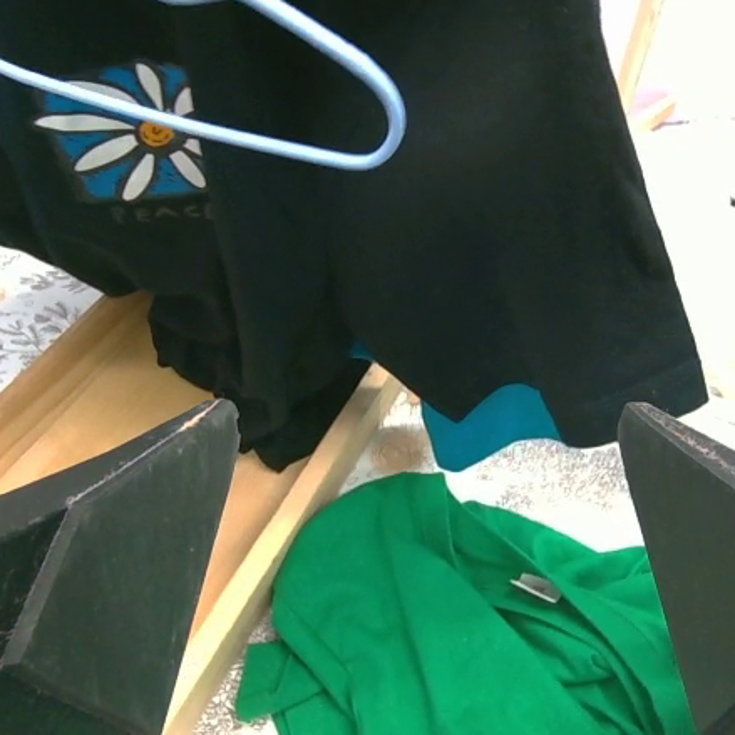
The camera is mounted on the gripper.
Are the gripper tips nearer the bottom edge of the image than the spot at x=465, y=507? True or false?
False.

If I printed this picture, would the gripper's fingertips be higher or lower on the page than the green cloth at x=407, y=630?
Higher.

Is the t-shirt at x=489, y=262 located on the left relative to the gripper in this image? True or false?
False.

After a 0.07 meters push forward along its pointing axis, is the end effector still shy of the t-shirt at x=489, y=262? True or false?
True.

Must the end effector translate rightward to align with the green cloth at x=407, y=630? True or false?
False.

